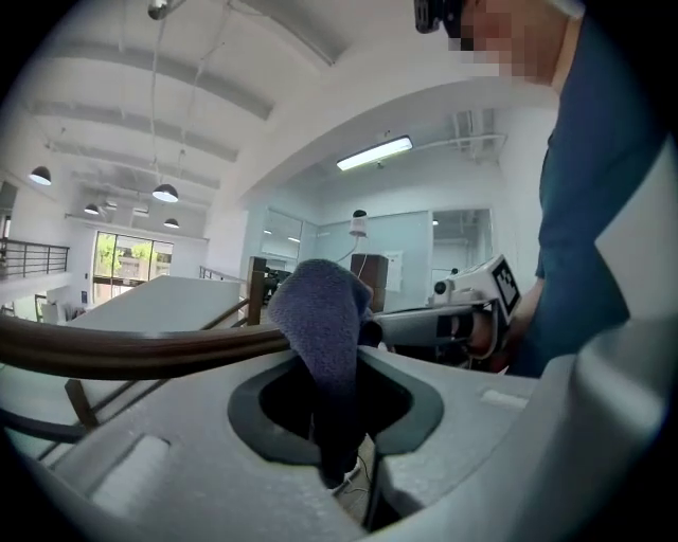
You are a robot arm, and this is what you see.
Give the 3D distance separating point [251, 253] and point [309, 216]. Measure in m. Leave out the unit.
1.66
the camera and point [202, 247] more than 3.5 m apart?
Yes.
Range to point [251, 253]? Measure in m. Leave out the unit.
2.58
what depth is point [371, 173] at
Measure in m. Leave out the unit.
2.98
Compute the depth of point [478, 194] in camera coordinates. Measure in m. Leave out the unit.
1.85
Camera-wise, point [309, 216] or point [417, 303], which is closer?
point [417, 303]
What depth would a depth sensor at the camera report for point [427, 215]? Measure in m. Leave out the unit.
2.33
